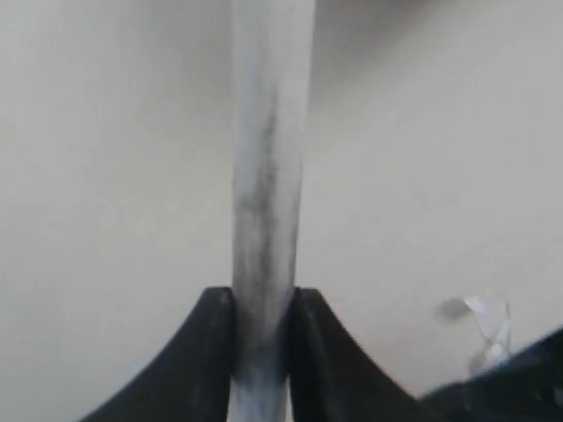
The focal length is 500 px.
Operator: please estimate depth for the spot at pixel [39, 377]
Reply in plain English.
Robot: 33.5 cm from the camera.
Operator: Camera distance of the spot at pixel [49, 141]? Reply in plain English.
Robot: I'd estimate 30.1 cm.
Operator: The spot at pixel [486, 114] is less than 60 cm from camera, true?
Robot: yes
